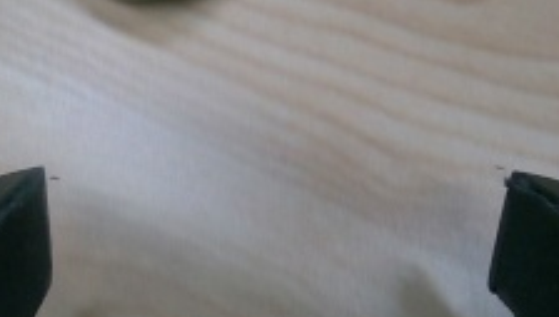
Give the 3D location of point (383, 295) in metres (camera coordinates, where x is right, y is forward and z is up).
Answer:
(0.021, 0.114, -0.028)

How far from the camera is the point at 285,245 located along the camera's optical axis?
117 millimetres

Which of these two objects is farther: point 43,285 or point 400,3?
point 400,3

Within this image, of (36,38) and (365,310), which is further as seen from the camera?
(36,38)

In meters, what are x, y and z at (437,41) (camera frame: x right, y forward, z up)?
(0.041, 0.149, 0.031)

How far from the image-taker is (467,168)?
13.1 centimetres

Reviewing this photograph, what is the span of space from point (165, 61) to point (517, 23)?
0.311 feet

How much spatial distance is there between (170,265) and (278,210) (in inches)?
1.04

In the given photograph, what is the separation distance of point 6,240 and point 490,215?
0.100 m

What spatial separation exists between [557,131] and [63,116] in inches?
4.70

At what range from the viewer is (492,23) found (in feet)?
0.505

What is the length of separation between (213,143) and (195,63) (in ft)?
0.080

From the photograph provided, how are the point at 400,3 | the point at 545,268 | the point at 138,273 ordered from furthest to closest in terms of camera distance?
1. the point at 400,3
2. the point at 138,273
3. the point at 545,268

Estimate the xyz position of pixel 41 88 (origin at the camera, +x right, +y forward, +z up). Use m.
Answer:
(-0.060, 0.131, 0.018)

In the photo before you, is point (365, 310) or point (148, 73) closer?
point (365, 310)

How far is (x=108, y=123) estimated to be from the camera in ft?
0.419

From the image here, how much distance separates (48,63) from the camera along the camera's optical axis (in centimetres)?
13.5

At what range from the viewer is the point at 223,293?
11.1 centimetres

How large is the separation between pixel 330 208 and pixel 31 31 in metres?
0.092

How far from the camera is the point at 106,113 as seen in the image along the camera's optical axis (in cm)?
12.9

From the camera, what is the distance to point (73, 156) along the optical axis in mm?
123

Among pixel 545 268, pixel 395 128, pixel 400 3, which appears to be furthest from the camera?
pixel 400 3

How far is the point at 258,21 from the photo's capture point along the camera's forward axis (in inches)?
5.81
